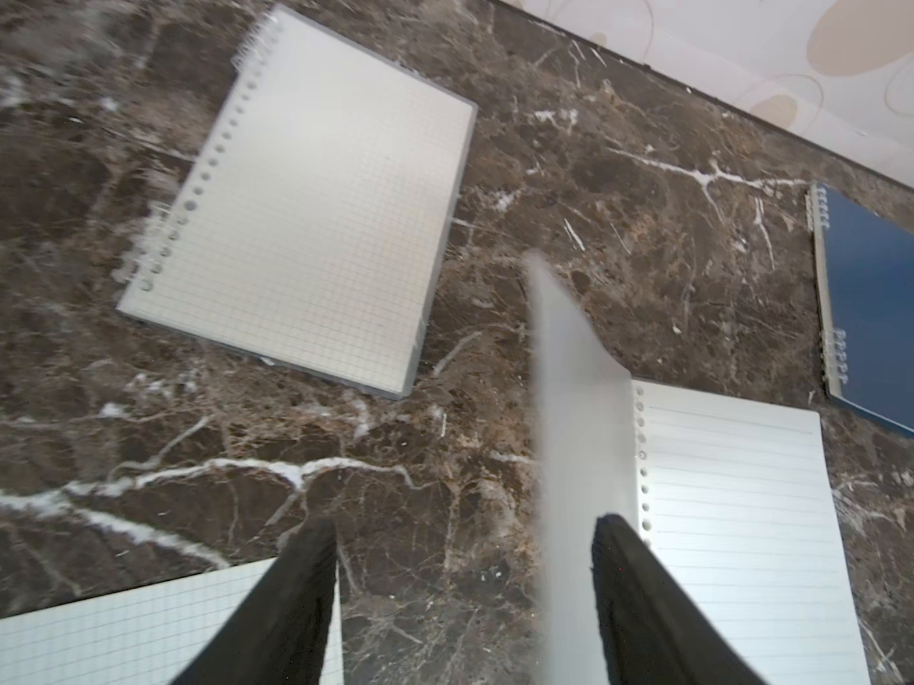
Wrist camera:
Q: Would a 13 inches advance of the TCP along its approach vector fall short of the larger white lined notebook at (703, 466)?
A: No.
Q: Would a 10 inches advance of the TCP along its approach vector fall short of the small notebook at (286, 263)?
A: No.
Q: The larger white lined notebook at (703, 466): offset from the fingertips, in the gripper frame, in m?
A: The gripper should go 0.167 meters to the right, 0.151 meters down and 0.159 meters forward.
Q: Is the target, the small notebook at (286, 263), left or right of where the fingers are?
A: left
